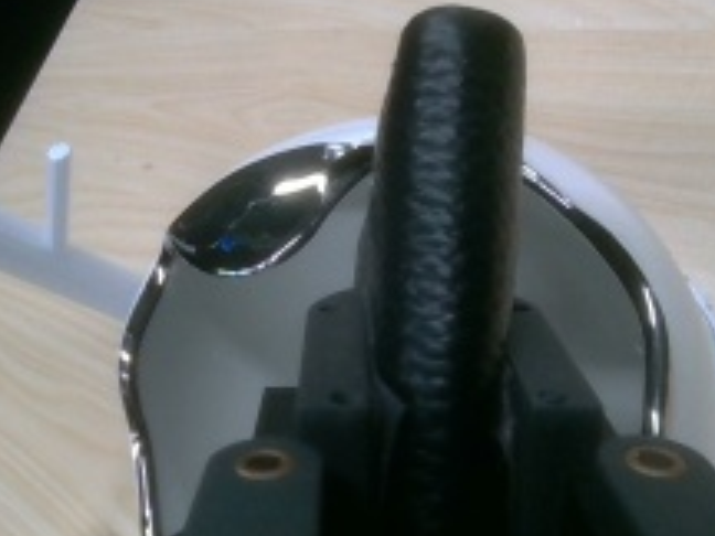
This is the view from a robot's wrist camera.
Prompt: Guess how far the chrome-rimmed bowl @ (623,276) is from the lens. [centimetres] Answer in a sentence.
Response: Seen from the camera, the chrome-rimmed bowl @ (623,276) lies at a depth of 12.8cm.

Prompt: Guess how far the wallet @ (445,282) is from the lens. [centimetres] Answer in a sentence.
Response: Seen from the camera, the wallet @ (445,282) lies at a depth of 8.4cm.

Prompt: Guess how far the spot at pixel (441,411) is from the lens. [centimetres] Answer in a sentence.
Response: Seen from the camera, the spot at pixel (441,411) lies at a depth of 8.1cm.

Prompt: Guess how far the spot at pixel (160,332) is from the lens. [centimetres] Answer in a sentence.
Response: Seen from the camera, the spot at pixel (160,332) lies at a depth of 18.6cm.

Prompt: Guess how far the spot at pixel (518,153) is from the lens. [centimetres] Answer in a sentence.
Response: Seen from the camera, the spot at pixel (518,153) lies at a depth of 9.0cm.

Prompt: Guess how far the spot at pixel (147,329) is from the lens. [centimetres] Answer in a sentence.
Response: Seen from the camera, the spot at pixel (147,329) lies at a depth of 18.3cm.

